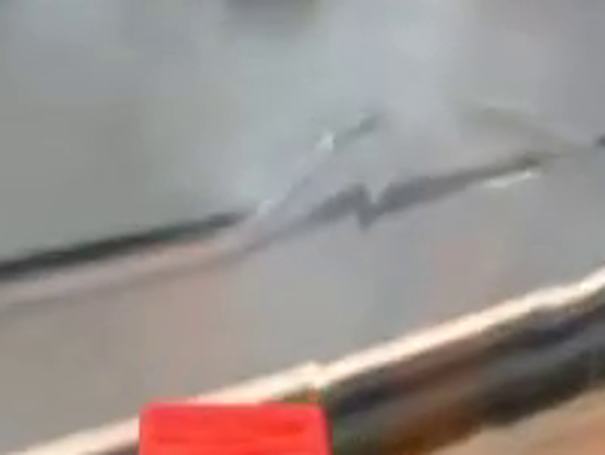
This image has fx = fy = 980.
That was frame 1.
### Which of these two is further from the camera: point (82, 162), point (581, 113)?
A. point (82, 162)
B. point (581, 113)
B.

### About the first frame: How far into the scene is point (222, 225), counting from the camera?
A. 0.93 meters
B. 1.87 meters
B.

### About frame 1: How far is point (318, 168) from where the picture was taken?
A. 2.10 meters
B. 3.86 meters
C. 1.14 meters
A.

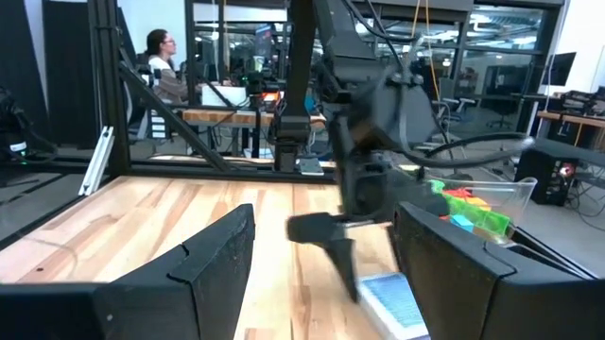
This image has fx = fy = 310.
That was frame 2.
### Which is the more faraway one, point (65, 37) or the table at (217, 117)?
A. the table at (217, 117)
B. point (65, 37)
B.

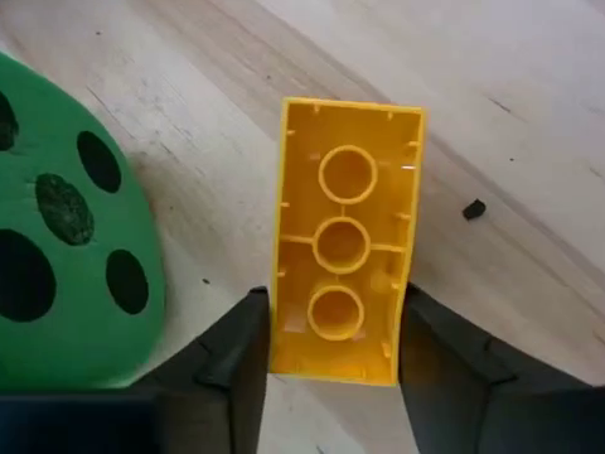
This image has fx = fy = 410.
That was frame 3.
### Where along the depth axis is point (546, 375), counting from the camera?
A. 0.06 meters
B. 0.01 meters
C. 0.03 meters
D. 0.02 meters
A.

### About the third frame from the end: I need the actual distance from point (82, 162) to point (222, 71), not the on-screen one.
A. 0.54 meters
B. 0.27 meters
A.

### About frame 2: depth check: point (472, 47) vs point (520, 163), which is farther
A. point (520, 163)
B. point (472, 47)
B.

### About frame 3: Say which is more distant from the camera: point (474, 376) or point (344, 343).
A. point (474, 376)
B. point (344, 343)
B.

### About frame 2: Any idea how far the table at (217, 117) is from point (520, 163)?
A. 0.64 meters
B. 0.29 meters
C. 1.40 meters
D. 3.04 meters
D.

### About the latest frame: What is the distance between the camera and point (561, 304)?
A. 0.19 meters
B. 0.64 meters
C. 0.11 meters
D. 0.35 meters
C.

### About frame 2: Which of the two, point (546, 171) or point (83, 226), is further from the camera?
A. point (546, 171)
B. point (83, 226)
A.

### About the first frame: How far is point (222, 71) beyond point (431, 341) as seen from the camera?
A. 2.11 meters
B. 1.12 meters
A.

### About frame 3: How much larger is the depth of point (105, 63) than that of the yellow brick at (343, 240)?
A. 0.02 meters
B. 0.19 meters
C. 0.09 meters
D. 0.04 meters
D.

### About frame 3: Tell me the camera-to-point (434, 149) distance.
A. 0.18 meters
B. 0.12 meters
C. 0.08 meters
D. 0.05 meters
B.

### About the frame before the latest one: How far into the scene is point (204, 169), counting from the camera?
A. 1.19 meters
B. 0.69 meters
B.

